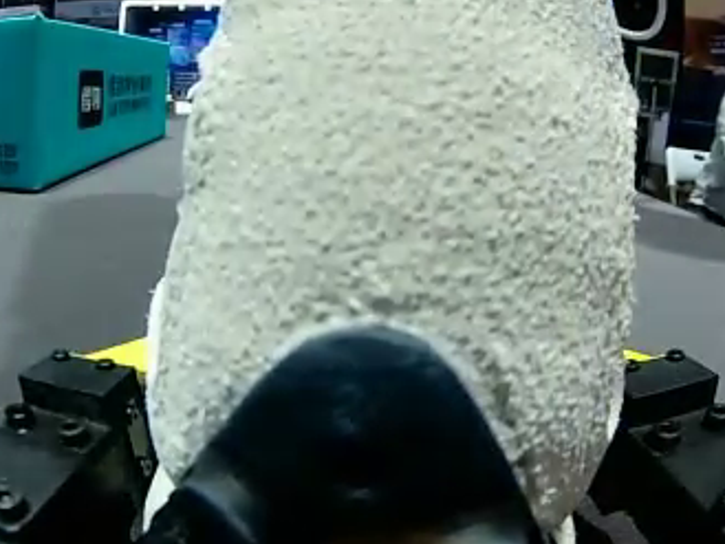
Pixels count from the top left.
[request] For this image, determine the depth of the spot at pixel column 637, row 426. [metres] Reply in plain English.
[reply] The range from the camera to the spot at pixel column 637, row 426 is 0.066m.
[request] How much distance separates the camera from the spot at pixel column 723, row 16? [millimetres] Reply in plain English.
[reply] The estimated depth of the spot at pixel column 723, row 16 from the camera is 2675mm.
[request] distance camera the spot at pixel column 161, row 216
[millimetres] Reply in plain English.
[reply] Looking through the camera, the spot at pixel column 161, row 216 is about 301mm away.
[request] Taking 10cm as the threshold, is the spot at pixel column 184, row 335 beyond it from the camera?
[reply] no
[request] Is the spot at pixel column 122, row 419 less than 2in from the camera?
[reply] no
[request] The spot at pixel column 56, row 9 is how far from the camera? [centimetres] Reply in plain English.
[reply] The camera is separated from the spot at pixel column 56, row 9 by 383.8cm.
